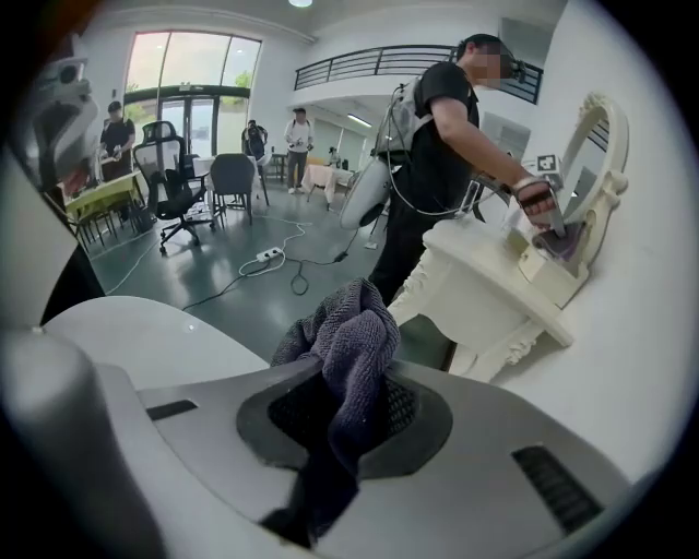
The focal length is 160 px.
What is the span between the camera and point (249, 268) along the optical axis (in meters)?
1.204

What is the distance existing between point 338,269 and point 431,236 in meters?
1.109

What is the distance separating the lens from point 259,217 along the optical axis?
187.8cm

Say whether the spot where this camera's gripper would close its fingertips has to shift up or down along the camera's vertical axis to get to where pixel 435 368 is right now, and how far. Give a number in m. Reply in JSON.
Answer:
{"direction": "down", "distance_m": 0.529}

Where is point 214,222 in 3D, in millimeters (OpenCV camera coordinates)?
(-1557, -617, 1539)

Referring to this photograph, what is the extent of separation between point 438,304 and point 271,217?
2145 mm

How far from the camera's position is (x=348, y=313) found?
102 millimetres

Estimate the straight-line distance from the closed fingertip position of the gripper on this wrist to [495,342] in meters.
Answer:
0.483

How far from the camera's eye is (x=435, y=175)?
0.522m

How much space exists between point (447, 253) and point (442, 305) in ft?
0.502

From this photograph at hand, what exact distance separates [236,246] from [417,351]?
173.9 centimetres

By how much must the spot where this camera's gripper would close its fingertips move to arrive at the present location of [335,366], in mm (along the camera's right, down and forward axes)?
(0, -4, -25)

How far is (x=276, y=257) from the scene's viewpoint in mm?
1379

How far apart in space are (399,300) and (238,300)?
100.7 cm

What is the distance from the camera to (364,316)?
97mm

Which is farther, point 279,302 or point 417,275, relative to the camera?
point 279,302

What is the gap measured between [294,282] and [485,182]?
165.4 centimetres

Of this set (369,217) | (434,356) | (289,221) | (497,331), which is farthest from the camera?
(289,221)

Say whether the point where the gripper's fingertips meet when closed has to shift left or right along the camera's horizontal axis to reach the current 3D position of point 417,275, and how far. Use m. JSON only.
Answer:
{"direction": "right", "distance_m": 0.193}

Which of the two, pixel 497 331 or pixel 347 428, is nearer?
pixel 347 428

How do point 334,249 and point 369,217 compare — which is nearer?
point 369,217

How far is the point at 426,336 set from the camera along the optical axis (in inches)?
41.81

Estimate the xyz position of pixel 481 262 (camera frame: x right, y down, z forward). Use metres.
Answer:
(0.304, -0.030, 0.321)

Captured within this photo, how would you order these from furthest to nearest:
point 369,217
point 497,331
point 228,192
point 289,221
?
point 289,221, point 228,192, point 369,217, point 497,331

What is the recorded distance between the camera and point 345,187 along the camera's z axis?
8.096 ft

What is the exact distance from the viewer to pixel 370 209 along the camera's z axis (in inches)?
29.45

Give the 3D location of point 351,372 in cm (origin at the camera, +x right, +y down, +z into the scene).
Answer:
(0.1, 5.2, 8.1)
